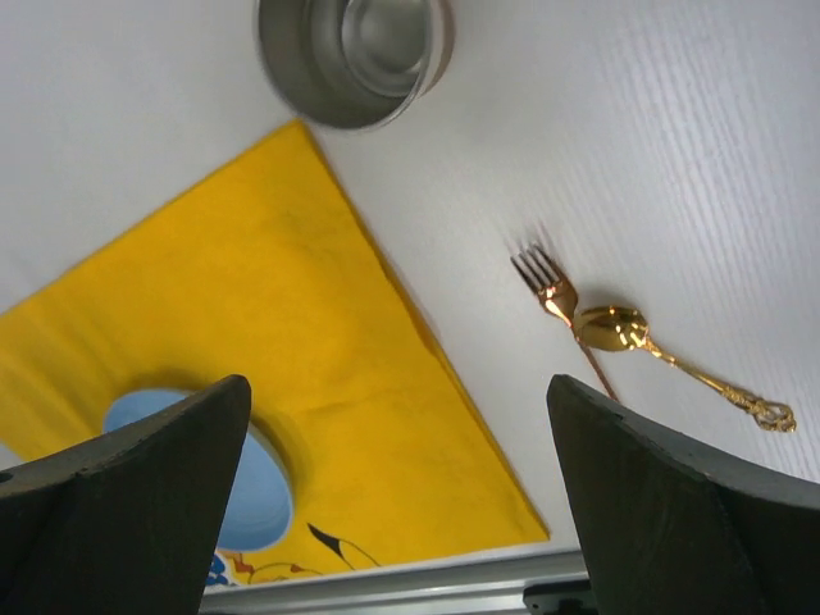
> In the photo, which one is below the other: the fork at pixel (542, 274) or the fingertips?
the fingertips
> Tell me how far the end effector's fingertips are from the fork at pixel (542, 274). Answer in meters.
0.19
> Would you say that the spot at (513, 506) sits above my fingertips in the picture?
no
